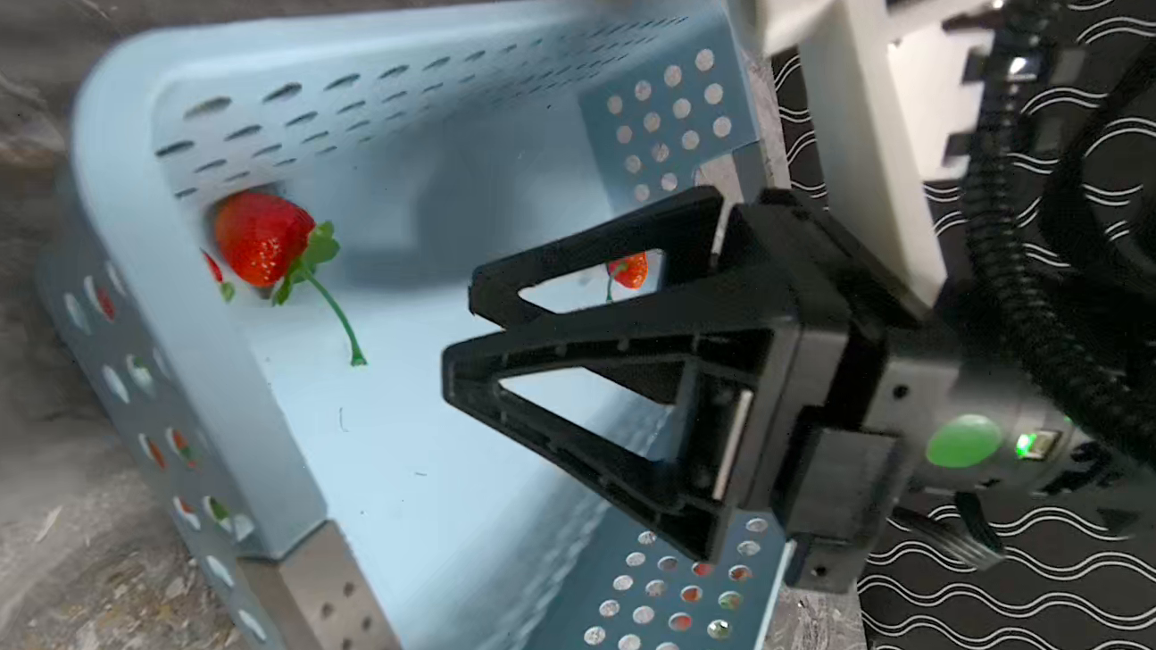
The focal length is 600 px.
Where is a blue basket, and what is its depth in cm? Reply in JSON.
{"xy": [564, 132], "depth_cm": 30.6}
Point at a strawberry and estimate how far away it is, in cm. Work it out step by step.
Pixel: (273, 244)
Edge pixels: (277, 305), (332, 233)
Size in pixels = sqrt((332 - 277)**2 + (305 - 233)**2) = 91 px
True size ~ 2.5 cm
Depth = focal length * true size / size in pixels = 600 * 2.5 / 91 = 16.5 cm
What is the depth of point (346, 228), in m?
0.199
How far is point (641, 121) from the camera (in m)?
0.311
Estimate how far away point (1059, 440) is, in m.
0.158
